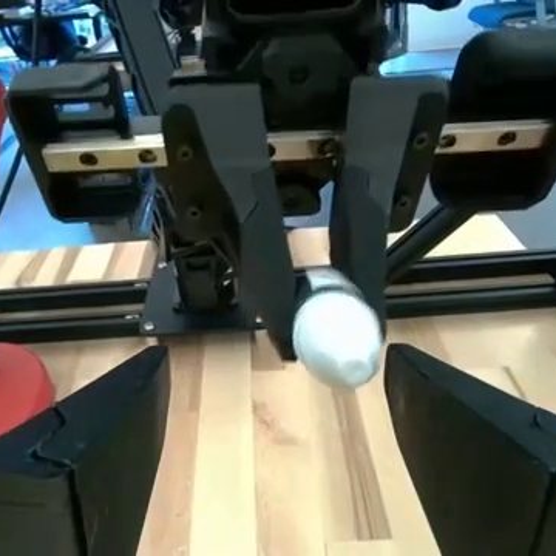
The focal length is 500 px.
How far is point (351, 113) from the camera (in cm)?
14.2
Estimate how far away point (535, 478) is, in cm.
6.0
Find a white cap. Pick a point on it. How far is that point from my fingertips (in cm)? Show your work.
Where the fingertips would meet: at (281, 370), depth ≈ 11.0 cm
White cap: at (335, 323), depth ≈ 10.2 cm
Ahead = object depth − fingertip depth = 10.2 − 11.0 = -0.8 cm
Right of the fingertips ≈ 1.0 cm
Down from the fingertips ≈ -1.1 cm
Distance = √(ahead² + right² + down²) = √((-0.8)² + 1.0² + (-1.1)²) = 1.7 cm
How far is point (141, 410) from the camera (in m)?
0.085
